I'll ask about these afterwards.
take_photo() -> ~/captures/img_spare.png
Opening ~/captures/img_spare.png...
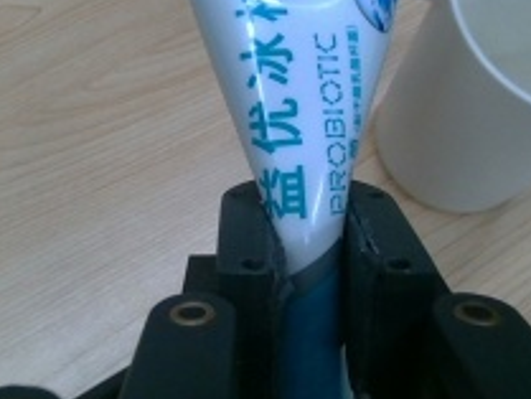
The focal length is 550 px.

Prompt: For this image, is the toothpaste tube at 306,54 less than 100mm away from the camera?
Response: Yes

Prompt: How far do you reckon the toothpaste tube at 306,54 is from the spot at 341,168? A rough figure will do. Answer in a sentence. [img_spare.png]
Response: They're about 19mm apart.

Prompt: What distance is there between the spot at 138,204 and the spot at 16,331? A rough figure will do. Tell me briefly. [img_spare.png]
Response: 70mm

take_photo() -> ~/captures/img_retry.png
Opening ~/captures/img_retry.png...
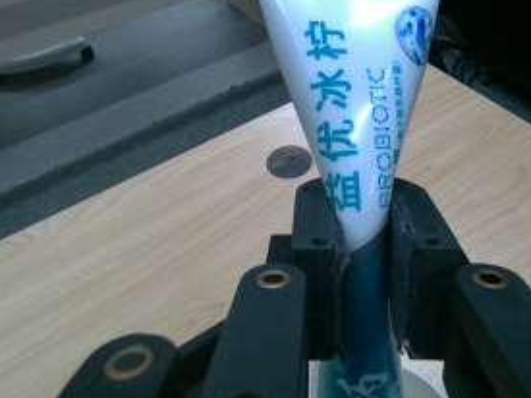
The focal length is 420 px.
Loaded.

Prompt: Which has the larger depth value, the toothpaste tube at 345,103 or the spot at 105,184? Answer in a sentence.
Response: The more distant is the spot at 105,184.

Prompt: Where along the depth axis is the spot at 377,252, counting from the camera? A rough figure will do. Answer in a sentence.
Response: Its depth is about 90mm.

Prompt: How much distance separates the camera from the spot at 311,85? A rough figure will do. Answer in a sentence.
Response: It's 81mm away.

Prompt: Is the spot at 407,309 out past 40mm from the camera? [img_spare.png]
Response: Yes

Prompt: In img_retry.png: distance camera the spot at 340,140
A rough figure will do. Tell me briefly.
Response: Roughly 83mm.

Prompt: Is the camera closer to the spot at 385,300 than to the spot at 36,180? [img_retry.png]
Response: Yes

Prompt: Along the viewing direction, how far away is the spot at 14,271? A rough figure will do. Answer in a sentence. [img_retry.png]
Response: It's roughly 410mm from the lens.

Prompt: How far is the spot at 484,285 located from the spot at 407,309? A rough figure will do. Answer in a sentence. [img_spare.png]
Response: My estimate is 172mm.

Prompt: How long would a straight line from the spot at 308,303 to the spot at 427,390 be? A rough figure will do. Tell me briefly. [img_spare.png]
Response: Around 23mm, point to point.

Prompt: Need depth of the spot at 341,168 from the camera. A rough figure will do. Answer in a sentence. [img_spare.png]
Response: It's about 88mm away.

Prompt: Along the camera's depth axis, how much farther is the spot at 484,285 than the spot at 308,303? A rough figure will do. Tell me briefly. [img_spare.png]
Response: Around 142mm deeper.

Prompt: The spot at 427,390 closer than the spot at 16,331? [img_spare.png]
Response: Yes

